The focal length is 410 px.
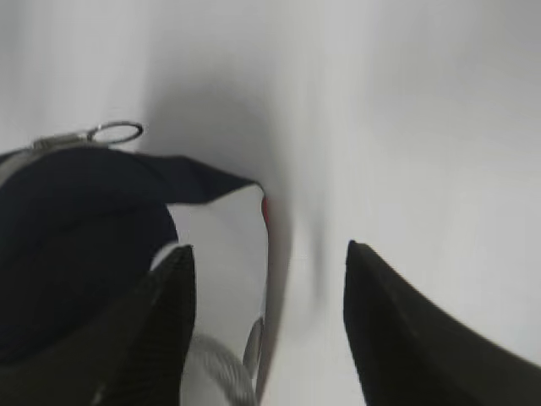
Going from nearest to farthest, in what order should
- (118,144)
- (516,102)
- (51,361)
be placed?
(51,361), (516,102), (118,144)

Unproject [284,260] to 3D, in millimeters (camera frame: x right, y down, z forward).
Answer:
(9, 56, 316)

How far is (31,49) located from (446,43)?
1.303 feet

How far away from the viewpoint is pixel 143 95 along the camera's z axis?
365 millimetres

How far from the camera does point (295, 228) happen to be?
31.0cm

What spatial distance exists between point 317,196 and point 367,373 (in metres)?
0.203

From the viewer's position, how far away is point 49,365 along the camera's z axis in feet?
0.216

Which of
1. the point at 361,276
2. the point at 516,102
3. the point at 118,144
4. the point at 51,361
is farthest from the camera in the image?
the point at 118,144

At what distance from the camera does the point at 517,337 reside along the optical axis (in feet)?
0.828

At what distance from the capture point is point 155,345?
0.085m

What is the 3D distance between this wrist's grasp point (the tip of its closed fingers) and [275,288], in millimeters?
207

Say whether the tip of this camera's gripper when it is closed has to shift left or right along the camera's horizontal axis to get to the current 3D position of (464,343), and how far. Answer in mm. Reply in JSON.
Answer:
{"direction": "right", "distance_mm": 34}

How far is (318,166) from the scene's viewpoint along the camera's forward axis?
298 millimetres

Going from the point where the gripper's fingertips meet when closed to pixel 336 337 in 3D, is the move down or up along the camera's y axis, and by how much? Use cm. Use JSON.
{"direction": "down", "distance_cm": 8.3}

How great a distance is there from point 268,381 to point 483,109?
0.252 m

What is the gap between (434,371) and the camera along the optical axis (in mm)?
63

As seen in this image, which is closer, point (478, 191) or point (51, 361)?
point (51, 361)

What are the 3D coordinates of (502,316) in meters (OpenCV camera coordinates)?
(0.140, 0.079, 0.255)

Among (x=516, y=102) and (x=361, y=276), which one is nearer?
(x=361, y=276)

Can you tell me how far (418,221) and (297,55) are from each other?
14.3 cm

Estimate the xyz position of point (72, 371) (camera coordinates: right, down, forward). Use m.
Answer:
(-0.031, 0.028, 0.064)

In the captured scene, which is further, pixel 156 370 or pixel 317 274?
pixel 317 274

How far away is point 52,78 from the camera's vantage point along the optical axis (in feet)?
1.367

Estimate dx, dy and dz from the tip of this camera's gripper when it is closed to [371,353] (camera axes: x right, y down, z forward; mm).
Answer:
(24, 13, -25)

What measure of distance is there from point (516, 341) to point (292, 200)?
0.547ft

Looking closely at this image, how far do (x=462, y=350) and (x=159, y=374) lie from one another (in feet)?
0.196

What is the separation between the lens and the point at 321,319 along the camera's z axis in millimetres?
306
